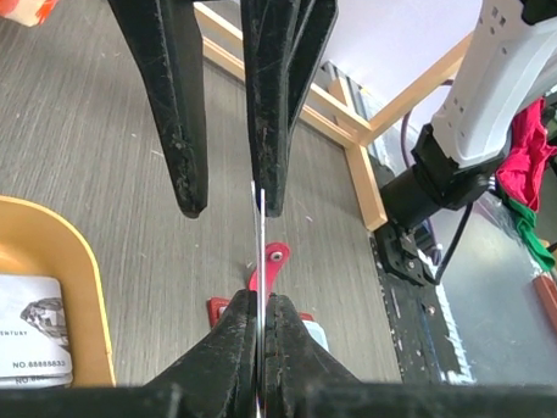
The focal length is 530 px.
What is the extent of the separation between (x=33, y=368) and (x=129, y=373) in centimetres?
6.2

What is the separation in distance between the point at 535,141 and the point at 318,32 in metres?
1.034

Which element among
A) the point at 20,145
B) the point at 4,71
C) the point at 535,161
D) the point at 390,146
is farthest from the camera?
the point at 535,161

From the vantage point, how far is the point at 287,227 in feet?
1.614

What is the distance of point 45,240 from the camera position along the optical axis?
27.2cm

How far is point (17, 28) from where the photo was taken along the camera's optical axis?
1.302ft

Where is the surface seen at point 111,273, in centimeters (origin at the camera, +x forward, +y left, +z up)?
(32.4, 10.4, -4.0)

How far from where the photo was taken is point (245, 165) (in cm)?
50.6

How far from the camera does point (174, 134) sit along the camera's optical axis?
0.448 feet

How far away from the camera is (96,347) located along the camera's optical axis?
0.246 m

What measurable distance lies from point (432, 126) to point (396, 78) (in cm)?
36.4

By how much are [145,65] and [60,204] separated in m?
0.227

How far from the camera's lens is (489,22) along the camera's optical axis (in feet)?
1.365

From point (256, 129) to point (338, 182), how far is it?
19.36 inches

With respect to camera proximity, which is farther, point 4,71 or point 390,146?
point 390,146

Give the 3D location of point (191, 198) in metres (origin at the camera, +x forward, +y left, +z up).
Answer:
(0.144, 0.024, 0.003)

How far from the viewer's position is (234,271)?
40.6cm

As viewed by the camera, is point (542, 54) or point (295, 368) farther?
point (542, 54)

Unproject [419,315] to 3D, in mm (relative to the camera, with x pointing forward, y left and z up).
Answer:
(566, -152, -115)

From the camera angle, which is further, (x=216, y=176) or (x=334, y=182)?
(x=334, y=182)

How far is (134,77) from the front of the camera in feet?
1.525

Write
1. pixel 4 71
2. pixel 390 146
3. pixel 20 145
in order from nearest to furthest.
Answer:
pixel 20 145 → pixel 4 71 → pixel 390 146

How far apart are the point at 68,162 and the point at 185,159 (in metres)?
0.246
